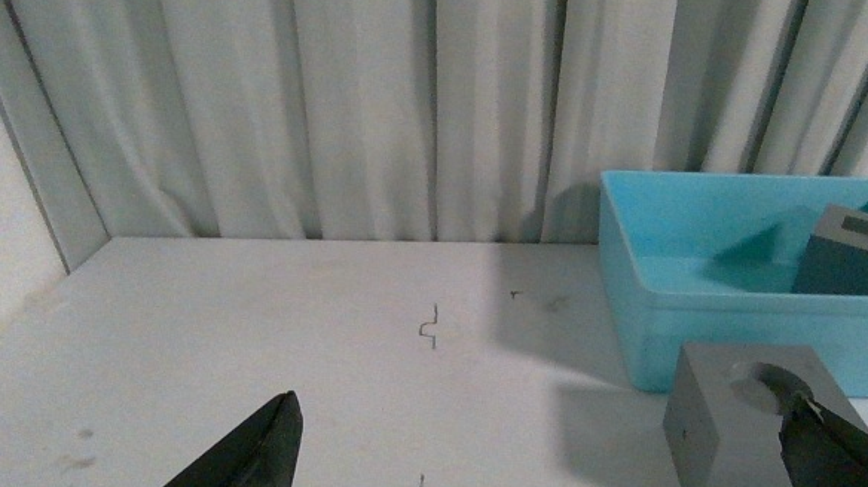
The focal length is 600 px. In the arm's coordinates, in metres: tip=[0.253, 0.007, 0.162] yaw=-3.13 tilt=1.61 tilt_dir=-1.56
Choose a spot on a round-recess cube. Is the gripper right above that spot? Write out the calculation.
Round-recess cube: pixel (743, 437)
Going straight down, the gripper lands: below the image
Gap right in the image ≈ 0.148 m
Gap up in the image ≈ 0.172 m
Image right, in the arm's axes = (cos(yaw), sin(yaw)) = (cos(-3.13), sin(-3.13)) = (-1.000, -0.012)
Image up, in the arm's axes = (-sin(yaw), cos(yaw)) = (0.012, -1.000)
Move = gap right * image right + gap up * image up = 0.148 * (-1.000, -0.012) + 0.172 * (0.012, -1.000) = (-0.146, -0.174) m
New position = tip + move = (0.253, 0.007) + (-0.146, -0.174) = (0.107, -0.167) m
Distance to move = sqrt((-0.146)^2 + (-0.174)^2) = 0.227 m
Lined up (within 0.02 m)? 0.227 >= 0.02, so no
